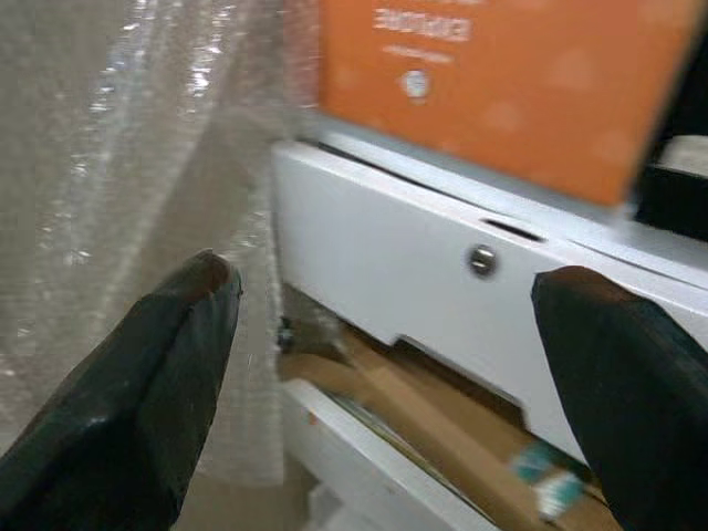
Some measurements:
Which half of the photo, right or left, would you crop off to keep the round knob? left
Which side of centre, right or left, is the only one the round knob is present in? right
